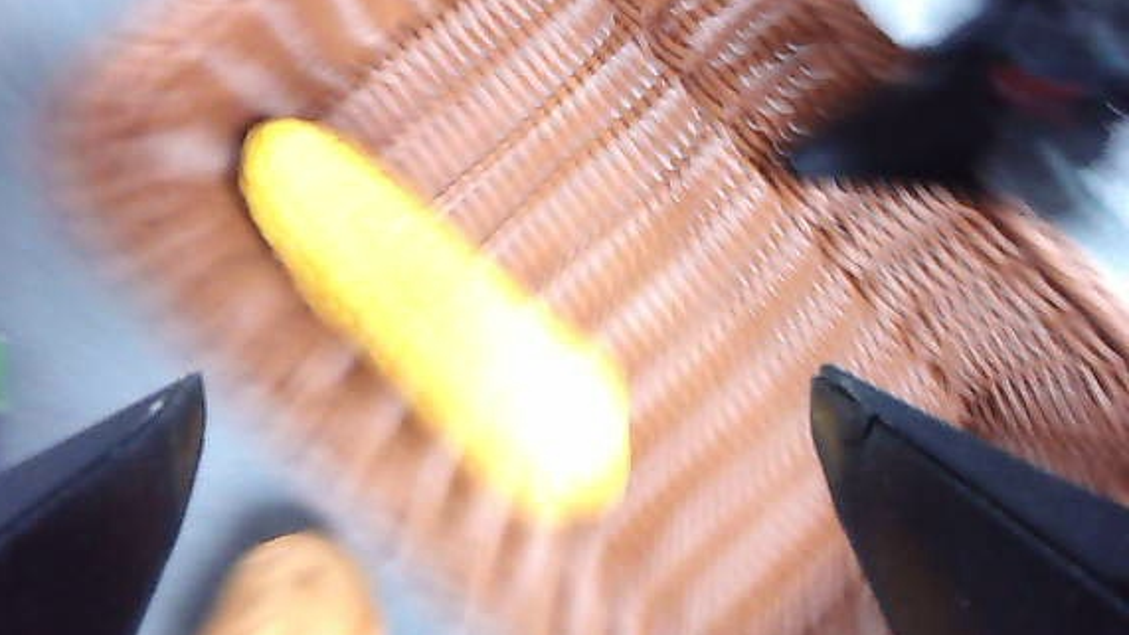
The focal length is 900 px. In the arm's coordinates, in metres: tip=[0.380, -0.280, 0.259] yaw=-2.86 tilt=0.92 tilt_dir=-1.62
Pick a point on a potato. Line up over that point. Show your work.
Potato: at (289, 614)
Spot straight below the gripper: (276, 564)
Offset right in the picture ≈ 0.005 m
Offset up in the picture ≈ -0.015 m
Picture right, in the arm's axes = (cos(yaw), sin(yaw)) = (cos(-2.86), sin(-2.86)) = (-0.961, -0.278)
Picture up, in the arm's axes = (-sin(yaw), cos(yaw)) = (0.278, -0.961)
Move = offset right × picture right + offset up × picture up = 0.005 × (-0.961, -0.278) + (-0.015) × (0.278, -0.961) = (-0.009, 0.013) m
Target = tip + move = (0.380, -0.280) + (-0.009, 0.013) = (0.371, -0.267) m
Length of the move = √((-0.009)² + 0.013²) = 0.016 m
Lined up to begin with (within 0.02 m)? 0.016 < 0.02, so yes
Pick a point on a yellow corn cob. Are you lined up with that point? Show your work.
Yellow corn cob: at (439, 317)
Spot straight below the gripper: (276, 564)
Offset right in the picture ≈ 0.032 m
Offset up in the picture ≈ 0.067 m
Picture right, in the arm's axes = (cos(yaw), sin(yaw)) = (cos(-2.86), sin(-2.86)) = (-0.961, -0.278)
Picture up, in the arm's axes = (-sin(yaw), cos(yaw)) = (0.278, -0.961)
Move = offset right × picture right + offset up × picture up = 0.032 × (-0.961, -0.278) + 0.067 × (0.278, -0.961) = (-0.012, -0.073) m
Target = tip + move = (0.380, -0.280) + (-0.012, -0.073) = (0.368, -0.353) m
Length of the move = √((-0.012)² + (-0.073)²) = 0.074 m
Lined up (within 0.02 m)? 0.074 ≥ 0.02, so no
